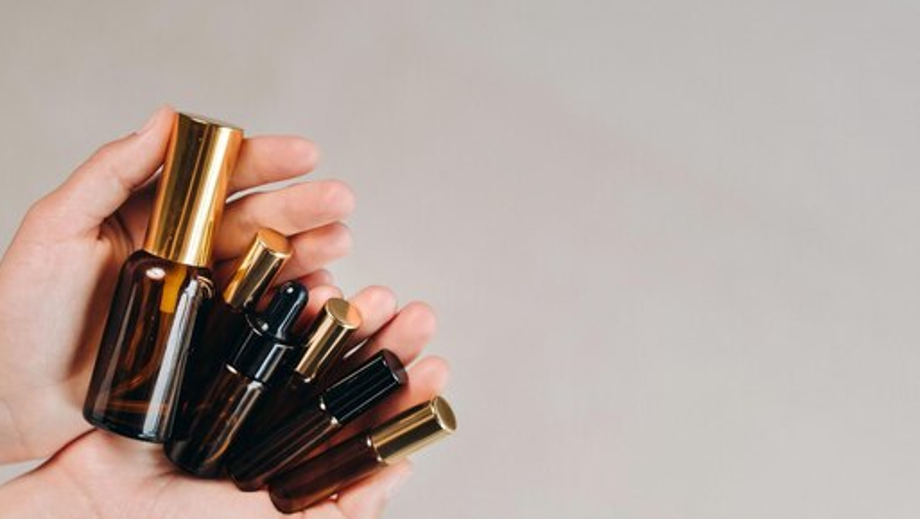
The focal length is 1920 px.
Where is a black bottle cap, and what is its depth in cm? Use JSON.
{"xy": [269, 334], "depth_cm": 69.9}
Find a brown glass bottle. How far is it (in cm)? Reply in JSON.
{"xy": [162, 286], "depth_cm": 68.4}
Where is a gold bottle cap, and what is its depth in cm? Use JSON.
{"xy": [192, 189], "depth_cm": 68.4}
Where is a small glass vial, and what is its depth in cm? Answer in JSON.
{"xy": [230, 318], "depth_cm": 71.7}
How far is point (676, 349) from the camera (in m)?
0.913
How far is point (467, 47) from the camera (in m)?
0.952
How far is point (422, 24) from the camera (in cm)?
96.0
